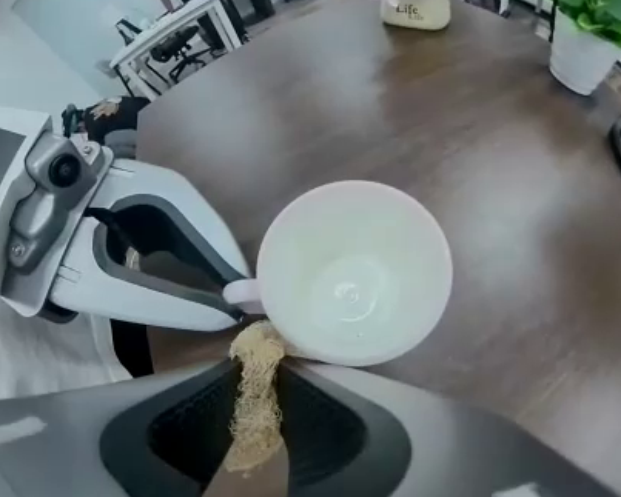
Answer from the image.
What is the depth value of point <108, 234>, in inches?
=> ~3.8 in
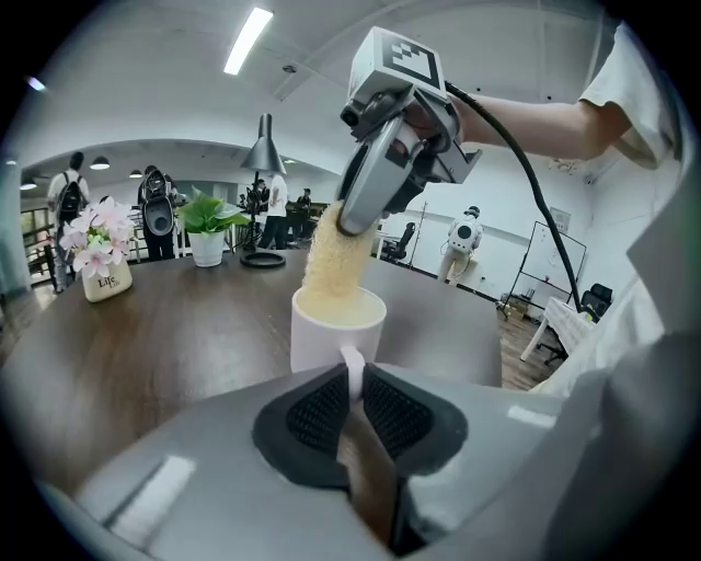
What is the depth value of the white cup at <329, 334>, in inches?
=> ~4.6 in
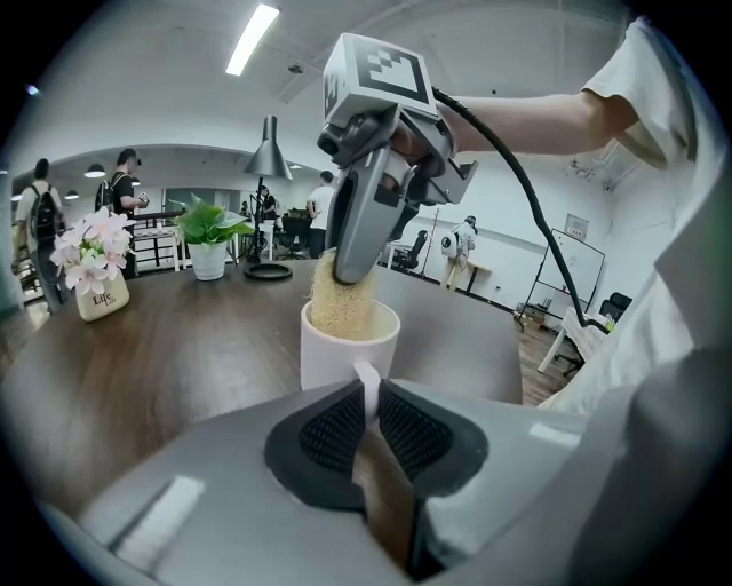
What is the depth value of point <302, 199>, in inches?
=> ~167.6 in
